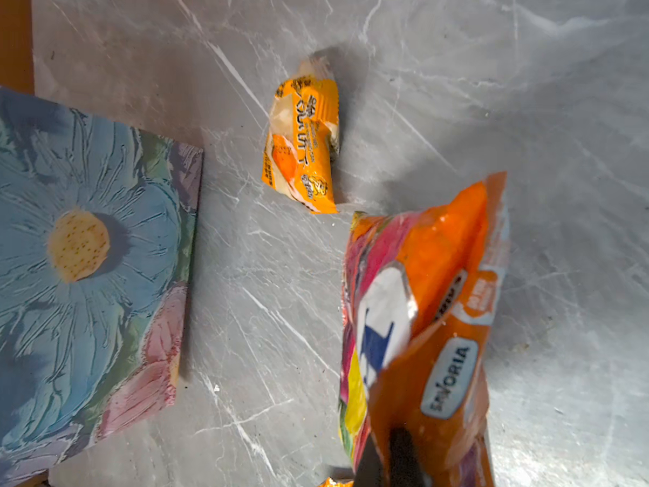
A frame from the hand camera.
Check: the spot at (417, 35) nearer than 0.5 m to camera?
Yes.

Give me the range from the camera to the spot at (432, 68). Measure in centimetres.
Its depth is about 19.8 cm.

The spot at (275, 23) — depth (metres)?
About 0.280 m.

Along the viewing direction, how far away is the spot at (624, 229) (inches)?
Somewhere near 5.5 in.

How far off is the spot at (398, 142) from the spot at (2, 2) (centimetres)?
Best guess: 69.8 cm.

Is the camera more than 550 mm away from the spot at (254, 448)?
No.

